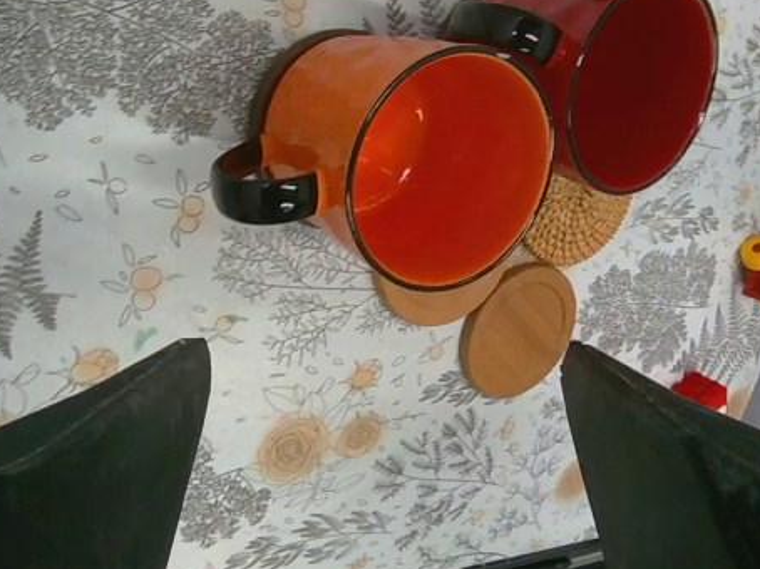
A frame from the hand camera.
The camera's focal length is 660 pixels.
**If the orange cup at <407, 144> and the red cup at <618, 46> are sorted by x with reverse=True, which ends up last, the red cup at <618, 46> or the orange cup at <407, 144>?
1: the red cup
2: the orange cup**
2: the orange cup

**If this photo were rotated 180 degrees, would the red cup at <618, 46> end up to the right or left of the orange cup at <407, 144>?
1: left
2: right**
1: left

